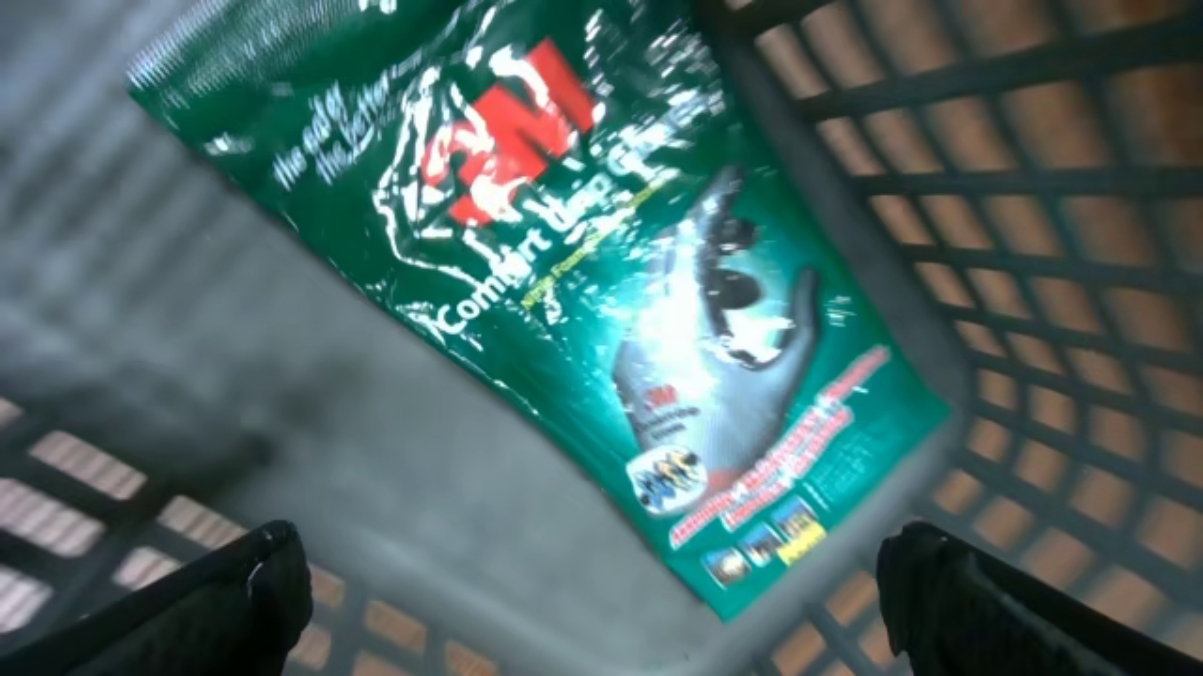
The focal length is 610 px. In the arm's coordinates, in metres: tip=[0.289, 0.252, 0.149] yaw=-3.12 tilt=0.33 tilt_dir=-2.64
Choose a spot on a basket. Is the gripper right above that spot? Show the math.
Basket: pixel (980, 122)
Going straight down, the gripper lands at: (497, 335)
Gap right in the picture ≈ 0.127 m
Gap up in the picture ≈ 0.069 m
Picture right, in the arm's axes = (cos(yaw), sin(yaw)) = (cos(-3.12), sin(-3.12)) = (-1.000, -0.022)
Picture up, in the arm's axes = (-sin(yaw), cos(yaw)) = (0.022, -1.000)
Move = gap right × picture right + gap up × picture up = 0.127 × (-1.000, -0.022) + 0.069 × (0.022, -1.000) = (-0.125, -0.072) m
Goal = tip + move = (0.289, 0.252) + (-0.125, -0.072) = (0.164, 0.180) m
Distance to move = √((-0.125)² + (-0.072)²) = 0.144 m
Lined up (within 0.02 m)? 0.144 ≥ 0.02, so no
